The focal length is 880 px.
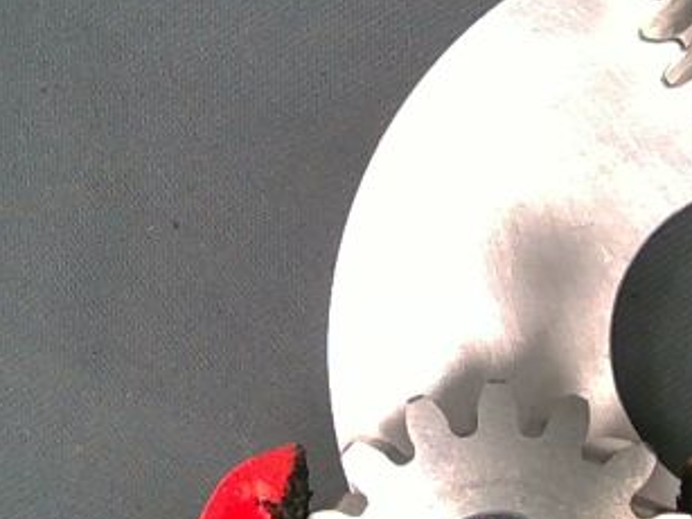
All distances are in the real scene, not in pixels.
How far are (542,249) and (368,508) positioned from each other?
5.3 centimetres

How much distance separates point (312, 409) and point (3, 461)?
0.158 ft

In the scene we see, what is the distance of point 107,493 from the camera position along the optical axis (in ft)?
0.450

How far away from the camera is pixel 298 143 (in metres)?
0.142

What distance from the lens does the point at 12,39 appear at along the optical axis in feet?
0.477

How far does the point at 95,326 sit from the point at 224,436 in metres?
0.026

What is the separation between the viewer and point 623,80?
4.93 inches

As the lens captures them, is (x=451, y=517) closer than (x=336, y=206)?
Yes

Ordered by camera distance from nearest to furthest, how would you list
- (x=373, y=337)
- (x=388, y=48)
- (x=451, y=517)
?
(x=451, y=517)
(x=373, y=337)
(x=388, y=48)

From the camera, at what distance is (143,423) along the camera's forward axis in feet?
0.453

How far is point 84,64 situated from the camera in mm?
144

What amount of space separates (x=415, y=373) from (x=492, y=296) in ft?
0.050

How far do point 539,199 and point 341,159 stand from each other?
0.111 ft

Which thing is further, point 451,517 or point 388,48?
point 388,48

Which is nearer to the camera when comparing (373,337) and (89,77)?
(373,337)

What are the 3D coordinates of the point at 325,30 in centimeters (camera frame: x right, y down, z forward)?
(-0.3, -3.7, 14.3)

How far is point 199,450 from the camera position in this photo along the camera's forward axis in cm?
13.7

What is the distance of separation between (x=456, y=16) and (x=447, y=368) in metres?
0.059

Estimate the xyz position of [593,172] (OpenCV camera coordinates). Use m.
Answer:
(0.036, -0.013, 0.125)

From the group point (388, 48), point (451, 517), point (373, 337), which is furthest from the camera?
point (388, 48)

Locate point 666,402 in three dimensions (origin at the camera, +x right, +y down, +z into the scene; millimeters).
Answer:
(51, 23, 135)

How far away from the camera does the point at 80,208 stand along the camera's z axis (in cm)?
14.2

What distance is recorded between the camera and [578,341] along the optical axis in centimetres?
12.2
